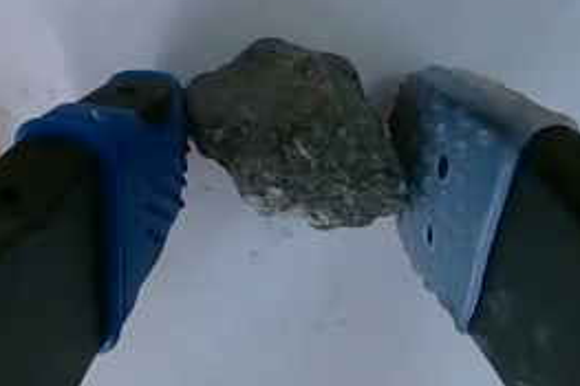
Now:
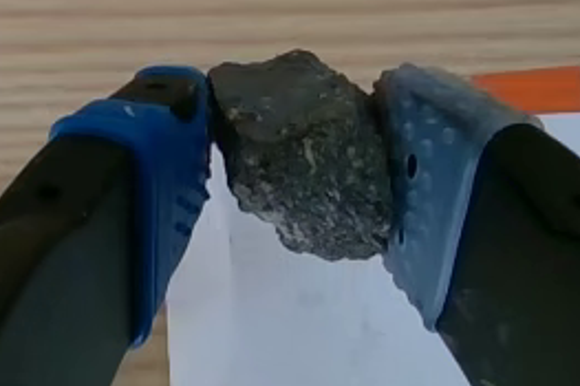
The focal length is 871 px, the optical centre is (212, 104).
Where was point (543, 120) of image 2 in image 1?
out of view
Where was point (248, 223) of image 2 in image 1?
hidden
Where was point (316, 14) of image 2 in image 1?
out of view
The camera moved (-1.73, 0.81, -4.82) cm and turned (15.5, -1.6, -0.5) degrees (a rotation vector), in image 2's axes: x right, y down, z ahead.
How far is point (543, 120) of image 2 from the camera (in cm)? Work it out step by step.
In image 1: out of view, so can't triangulate
Estimated depth ≈ 15.7 cm
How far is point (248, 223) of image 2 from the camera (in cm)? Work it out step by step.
In image 1: hidden, so can't triangulate
Estimated depth ≈ 16.2 cm
